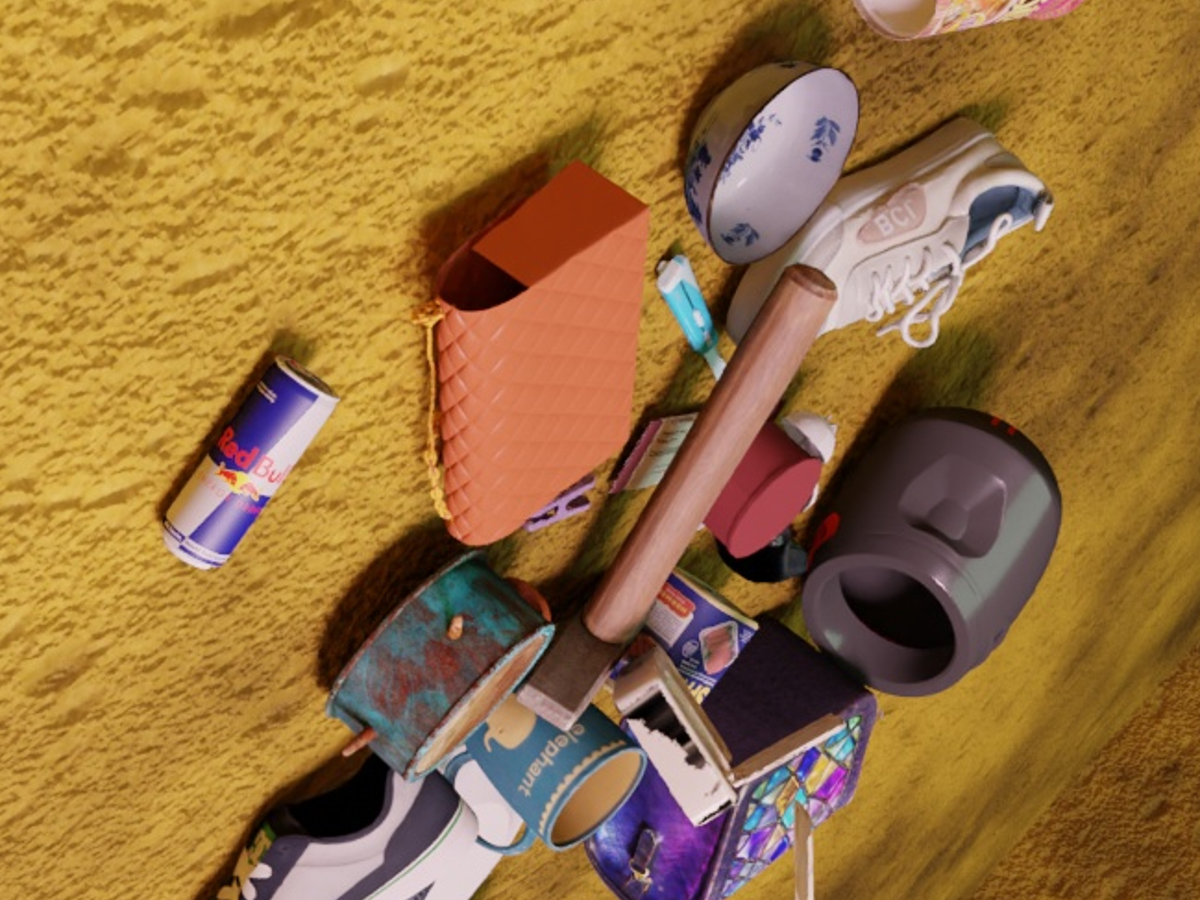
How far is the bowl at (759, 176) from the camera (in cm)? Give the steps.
Edges: (767, 63), (767, 256)
Physical span across the line of sight ~ 9.9 cm
Apparent span = 256 - 63 = 193 px
Focal length ~ 1700 px
Depth = focal length * physical span / apparent span = 1700 * 9.9 / 193 = 87.2 cm
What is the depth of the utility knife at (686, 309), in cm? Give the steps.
Edges: (669, 256), (718, 379)
Physical span across the line of sight ~ 7.6 cm
Apparent span = sqrt((718 - 669)**2 + (379 - 256)**2) = 132 px
Depth = focal length * physical span / apparent span = 1700 * 7.6 / 132 = 97.9 cm
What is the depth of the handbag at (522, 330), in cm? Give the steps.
Edges: (547, 182), (515, 532)
Physical span across the line of sight ~ 16.8 cm
Apparent span = sqrt((547 - 515)**2 + (532 - 182)**2) = 351 px
Depth = focal length * physical span / apparent span = 1700 * 16.8 / 351 = 81.4 cm
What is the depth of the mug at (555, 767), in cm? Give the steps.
Edges: (604, 712), (477, 840)
Physical span across the line of sight ~ 11.1 cm
Apparent span = sqrt((604 - 477)**2 + (840 - 712)**2) = 180 px
Depth = focal length * physical span / apparent span = 1700 * 11.1 / 180 = 104.8 cm
